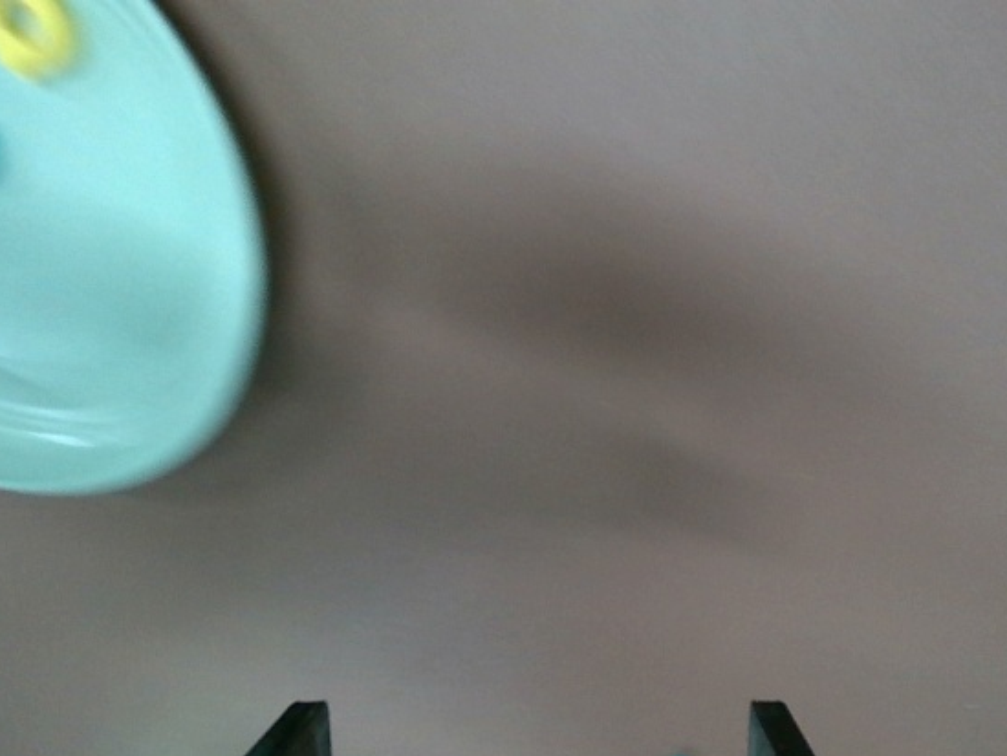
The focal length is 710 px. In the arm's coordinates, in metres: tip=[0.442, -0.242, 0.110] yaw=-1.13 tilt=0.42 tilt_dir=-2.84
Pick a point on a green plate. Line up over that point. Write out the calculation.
Green plate: at (130, 255)
Going straight down, the gripper lands at: (575, 461)
Offset right in the picture ≈ -0.148 m
Offset up in the picture ≈ 0.078 m
Picture right, in the arm's axes = (cos(yaw), sin(yaw)) = (cos(-1.13), sin(-1.13)) = (0.427, -0.904)
Picture up, in the arm's axes = (-sin(yaw), cos(yaw)) = (0.904, 0.427)
Move = offset right × picture right + offset up × picture up = -0.148 × (0.427, -0.904) + 0.078 × (0.904, 0.427) = (0.007, 0.167) m
Goal = tip + move = (0.442, -0.242) + (0.007, 0.167) = (0.449, -0.075) m
Distance to move = √(0.007² + 0.167²) = 0.167 m
Lined up already (within 0.02 m)? 0.167 ≥ 0.02, so no
